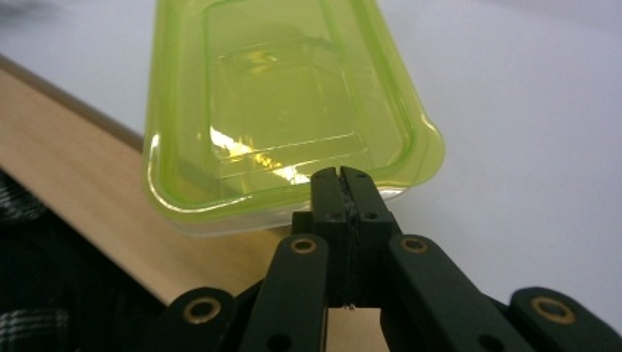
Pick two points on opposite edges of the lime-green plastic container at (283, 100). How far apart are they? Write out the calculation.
True size ≈ 16.0 cm
Opposite edges: (148, 117), (426, 117)
Size in pixels = 426 - 148 = 278 px
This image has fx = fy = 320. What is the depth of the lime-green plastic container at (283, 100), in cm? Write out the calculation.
Depth = focal length * true size / size in pixels = 320 * 16.0 / 278 = 18.4 cm
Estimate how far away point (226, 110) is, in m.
0.20
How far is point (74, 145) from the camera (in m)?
0.22
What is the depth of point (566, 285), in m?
0.14
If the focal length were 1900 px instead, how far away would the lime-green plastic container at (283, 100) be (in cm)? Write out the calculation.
Depth = focal length * true size / size in pixels = 1900 * 16.0 / 278 = 109.4 cm
